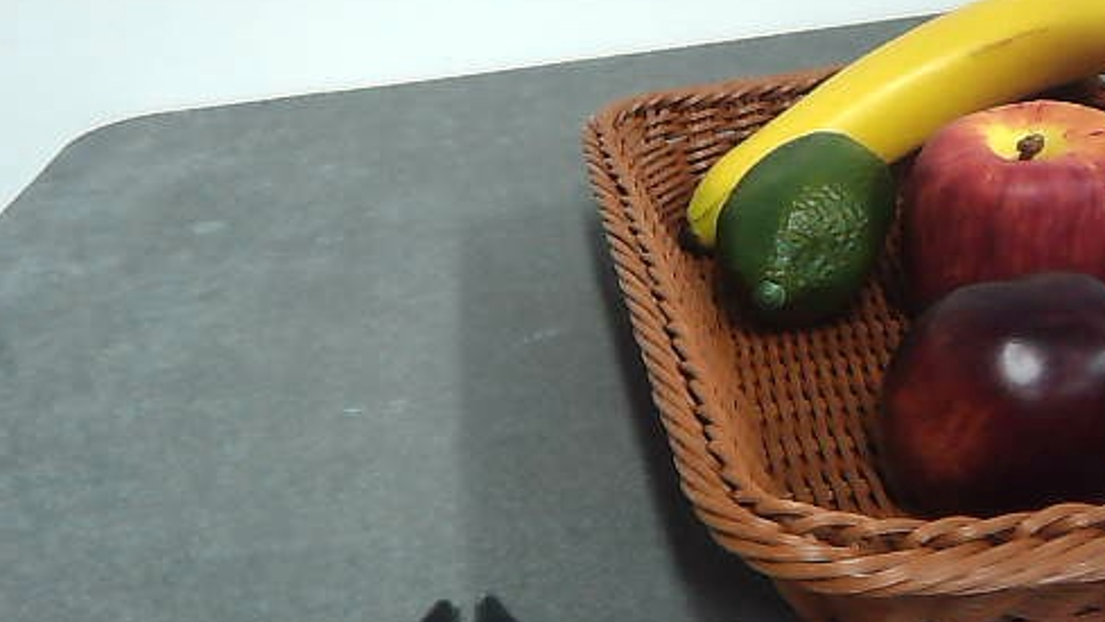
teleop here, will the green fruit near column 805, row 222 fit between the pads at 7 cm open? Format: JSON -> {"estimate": true}
